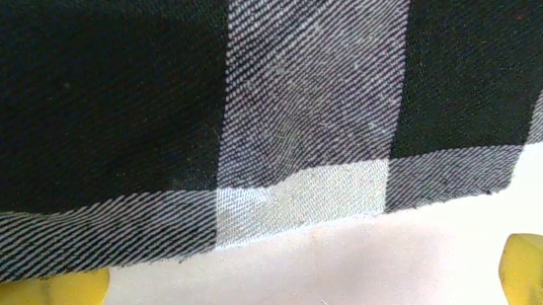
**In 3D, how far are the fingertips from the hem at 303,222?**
16 millimeters.

